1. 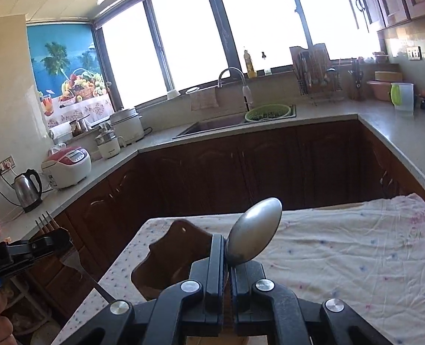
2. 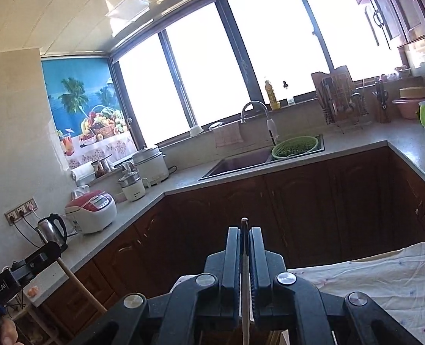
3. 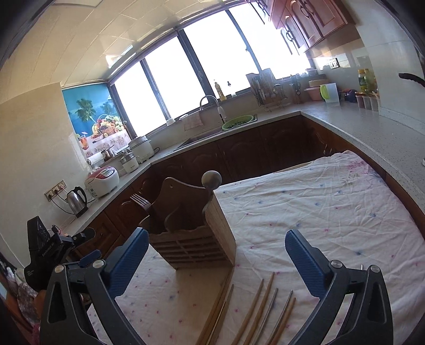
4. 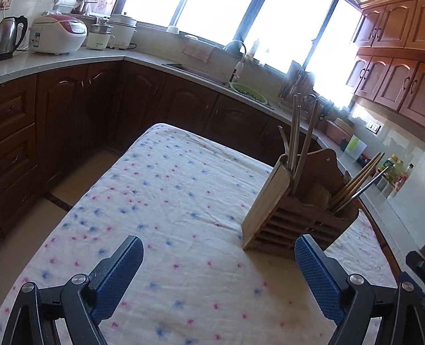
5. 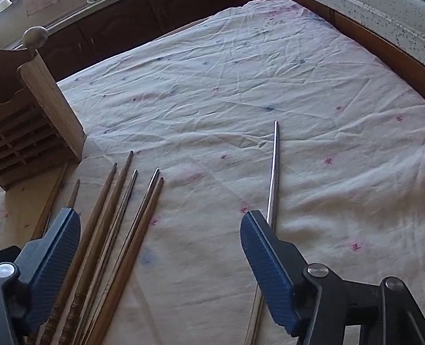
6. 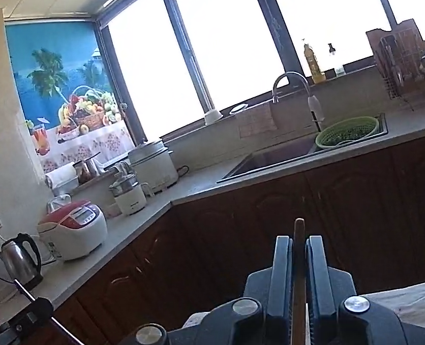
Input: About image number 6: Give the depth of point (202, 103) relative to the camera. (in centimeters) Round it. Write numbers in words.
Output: two hundred sixteen centimetres
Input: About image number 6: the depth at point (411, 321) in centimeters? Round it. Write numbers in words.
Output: thirty-four centimetres
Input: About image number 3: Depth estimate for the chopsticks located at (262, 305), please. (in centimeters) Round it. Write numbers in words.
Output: nineteen centimetres
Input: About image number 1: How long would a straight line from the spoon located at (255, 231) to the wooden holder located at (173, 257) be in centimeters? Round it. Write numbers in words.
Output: twenty-four centimetres
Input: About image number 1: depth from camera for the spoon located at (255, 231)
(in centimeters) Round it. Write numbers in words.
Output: ten centimetres
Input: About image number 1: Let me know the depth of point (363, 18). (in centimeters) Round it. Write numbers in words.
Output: ninety-nine centimetres
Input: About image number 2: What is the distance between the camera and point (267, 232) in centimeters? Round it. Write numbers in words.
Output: one hundred forty centimetres
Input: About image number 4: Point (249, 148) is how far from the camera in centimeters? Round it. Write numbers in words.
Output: one hundred thirty-eight centimetres
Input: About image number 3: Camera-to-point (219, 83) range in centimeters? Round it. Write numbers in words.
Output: one hundred fifty-nine centimetres
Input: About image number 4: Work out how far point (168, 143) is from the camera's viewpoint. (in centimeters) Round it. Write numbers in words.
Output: forty-eight centimetres
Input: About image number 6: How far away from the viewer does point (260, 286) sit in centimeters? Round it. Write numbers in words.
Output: nine centimetres
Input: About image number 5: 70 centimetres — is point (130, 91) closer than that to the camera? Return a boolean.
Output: true
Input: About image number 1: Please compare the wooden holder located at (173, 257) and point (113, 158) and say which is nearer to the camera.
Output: the wooden holder located at (173, 257)
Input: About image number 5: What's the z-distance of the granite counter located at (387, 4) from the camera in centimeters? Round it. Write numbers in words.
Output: twenty-eight centimetres
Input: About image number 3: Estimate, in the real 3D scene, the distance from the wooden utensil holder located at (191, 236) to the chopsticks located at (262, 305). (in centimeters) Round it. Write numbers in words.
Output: sixteen centimetres
